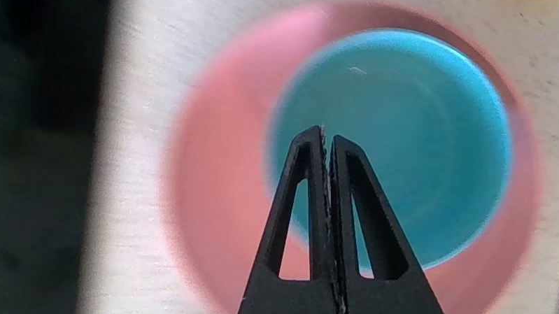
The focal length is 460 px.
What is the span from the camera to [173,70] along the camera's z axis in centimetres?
26.5

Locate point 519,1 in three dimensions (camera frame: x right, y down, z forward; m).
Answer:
(0.134, -0.087, 0.254)

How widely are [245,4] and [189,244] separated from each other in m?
0.14

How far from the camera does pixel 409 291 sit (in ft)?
0.27

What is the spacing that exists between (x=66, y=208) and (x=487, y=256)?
0.24 metres

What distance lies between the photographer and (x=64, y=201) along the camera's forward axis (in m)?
0.26

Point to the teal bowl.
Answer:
[424,137]

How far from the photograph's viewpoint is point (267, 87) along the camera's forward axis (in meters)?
0.25

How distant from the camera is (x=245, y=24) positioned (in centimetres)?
26.3

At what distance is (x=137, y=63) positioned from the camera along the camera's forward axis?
0.874 ft

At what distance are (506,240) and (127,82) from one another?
0.23 meters

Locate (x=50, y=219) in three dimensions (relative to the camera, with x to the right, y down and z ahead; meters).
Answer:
(-0.135, 0.037, 0.261)

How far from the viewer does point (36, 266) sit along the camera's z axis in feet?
0.85

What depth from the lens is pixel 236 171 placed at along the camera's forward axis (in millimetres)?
247

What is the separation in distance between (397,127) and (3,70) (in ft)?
0.77

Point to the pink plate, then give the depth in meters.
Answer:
[221, 185], 0.246 meters
